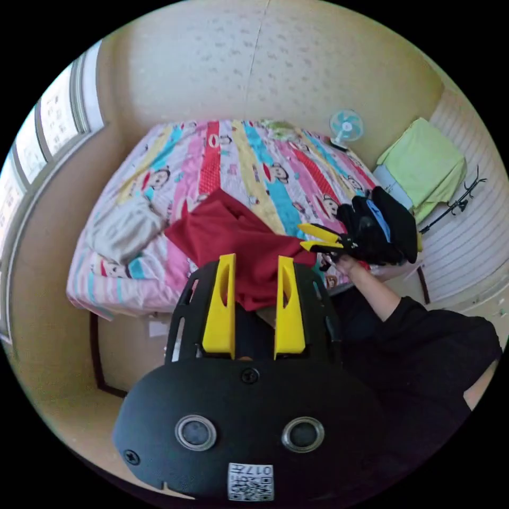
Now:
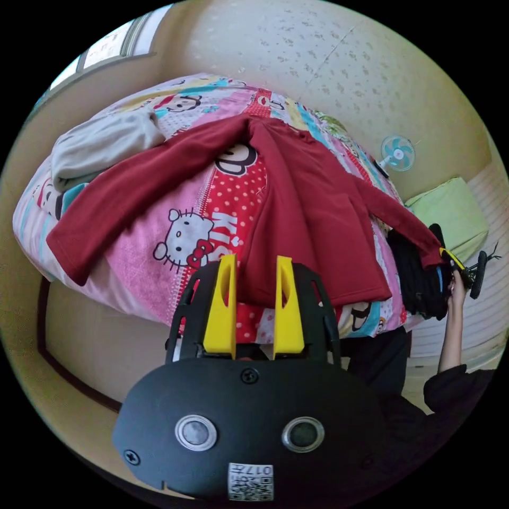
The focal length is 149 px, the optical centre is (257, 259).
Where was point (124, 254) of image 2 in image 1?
[173, 279]
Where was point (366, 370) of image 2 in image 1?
[345, 318]
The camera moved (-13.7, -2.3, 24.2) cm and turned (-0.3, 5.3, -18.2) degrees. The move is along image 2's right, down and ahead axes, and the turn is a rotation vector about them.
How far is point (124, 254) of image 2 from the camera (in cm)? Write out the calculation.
Same point in image 1: (173, 279)
Lens distortion: too large to triangulate
Depth by eye ≈ 12.9 cm
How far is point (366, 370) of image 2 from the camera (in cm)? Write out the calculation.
Same point in image 1: (345, 318)
Lens distortion: too large to triangulate
Depth by eye ≈ 33.2 cm
